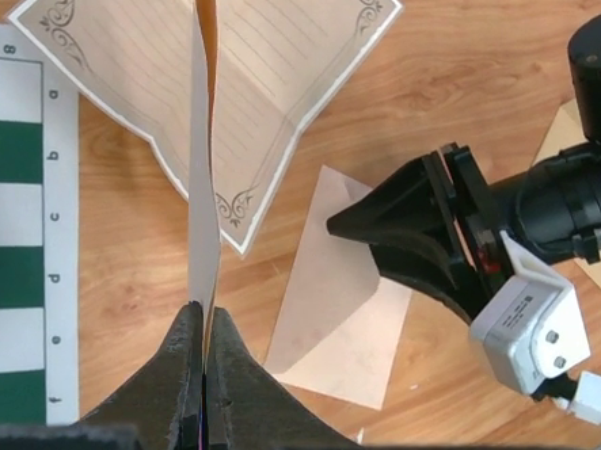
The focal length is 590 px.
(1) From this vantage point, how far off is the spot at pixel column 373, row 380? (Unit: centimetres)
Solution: Around 46.6 centimetres.
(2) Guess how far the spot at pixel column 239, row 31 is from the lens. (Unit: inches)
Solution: It's roughly 16.3 inches from the lens.
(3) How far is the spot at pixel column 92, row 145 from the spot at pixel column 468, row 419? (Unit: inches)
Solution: ~15.1 inches
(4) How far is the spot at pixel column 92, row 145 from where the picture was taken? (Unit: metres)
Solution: Close to 0.355 metres.
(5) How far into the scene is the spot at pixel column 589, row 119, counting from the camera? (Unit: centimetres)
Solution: Maybe 32.5 centimetres.
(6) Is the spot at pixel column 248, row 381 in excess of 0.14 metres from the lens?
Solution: nope
